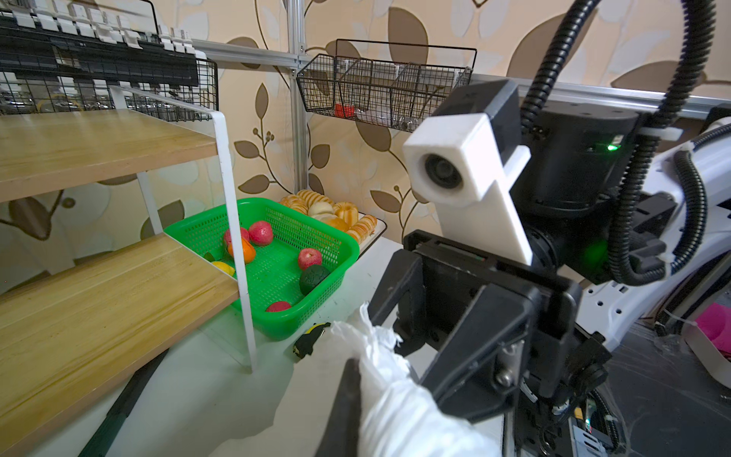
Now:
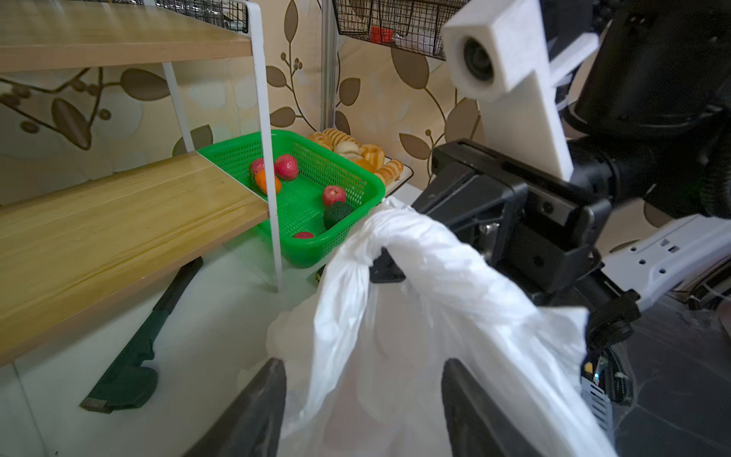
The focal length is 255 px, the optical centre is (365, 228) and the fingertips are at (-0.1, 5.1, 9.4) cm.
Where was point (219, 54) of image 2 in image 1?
[184, 159]
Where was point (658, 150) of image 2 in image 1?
[572, 227]
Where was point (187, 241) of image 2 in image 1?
[149, 336]
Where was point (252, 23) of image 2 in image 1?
[217, 128]
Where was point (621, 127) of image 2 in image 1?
[543, 209]
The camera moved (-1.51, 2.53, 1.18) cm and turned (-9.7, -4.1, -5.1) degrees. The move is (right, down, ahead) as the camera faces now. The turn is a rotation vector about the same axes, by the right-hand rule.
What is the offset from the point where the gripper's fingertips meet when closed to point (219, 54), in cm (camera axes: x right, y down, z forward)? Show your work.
Same point in image 1: (184, 159)
Lens distortion: small, but non-square pixels can throw off triangulation
Depth by eye ≈ 20.3 cm
Right of the camera ≈ -11.7 cm
Down from the camera ≈ -13.0 cm
From the fingertips = (right, down, depth) - fingertips = (-11.7, -13.0, 20.3) - (-0.1, 5.1, 9.4) = (-11.6, -18.1, 10.9) cm
Would closing now pinch that exact spot? no
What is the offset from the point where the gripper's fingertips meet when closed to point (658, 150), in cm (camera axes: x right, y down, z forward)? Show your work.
Same point in image 1: (572, 227)
Lens distortion: small, but non-square pixels can throw off triangulation
Depth by eye ≈ 15.8 cm
Right of the camera ≈ 18.2 cm
Down from the camera ≈ -4.6 cm
From the fingertips = (right, down, depth) - fingertips = (18.2, -4.6, 15.8) - (-0.1, 5.1, 9.4) = (18.3, -9.7, 6.4) cm
Would closing now pinch that exact spot? no
